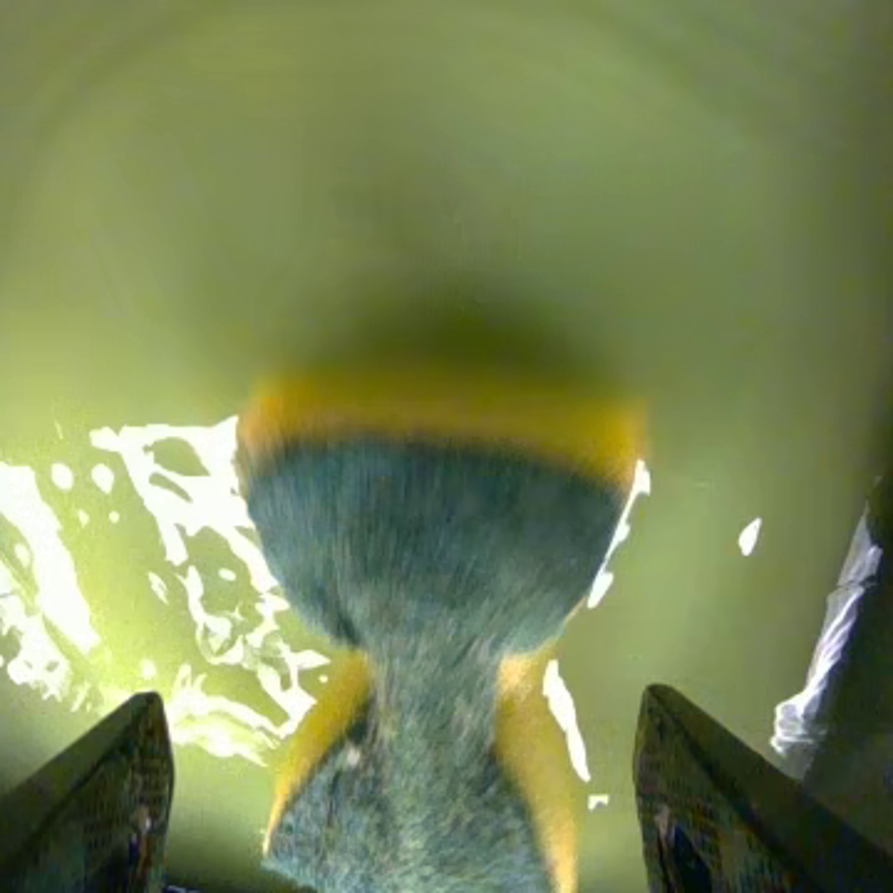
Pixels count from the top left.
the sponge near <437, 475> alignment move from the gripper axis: 0.004 metres right, 0.026 metres up.
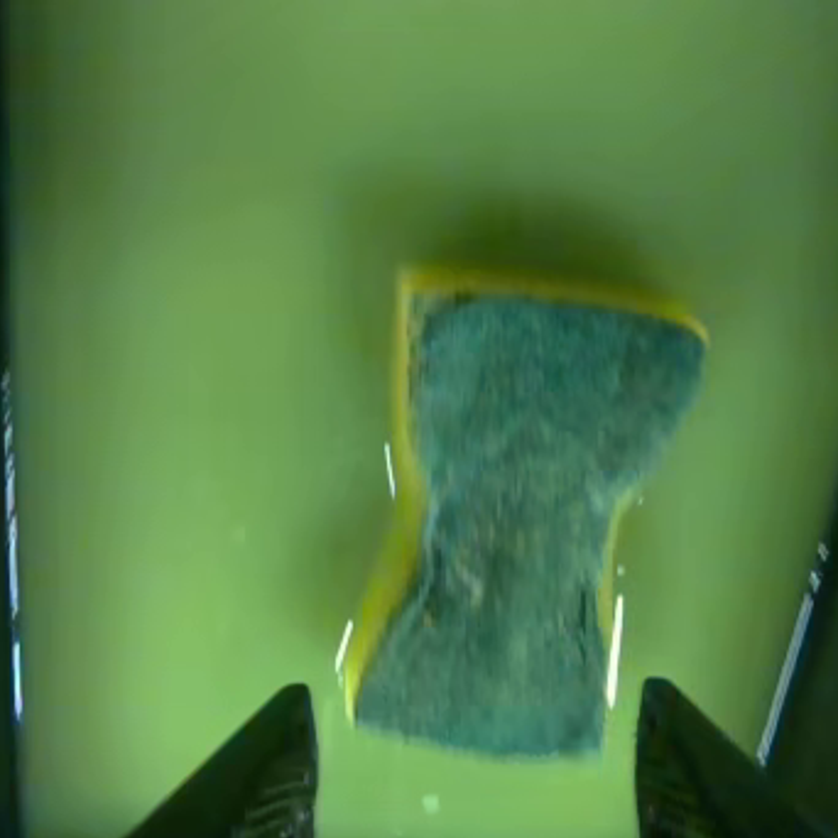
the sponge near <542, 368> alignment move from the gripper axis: 0.011 metres right, 0.024 metres up.
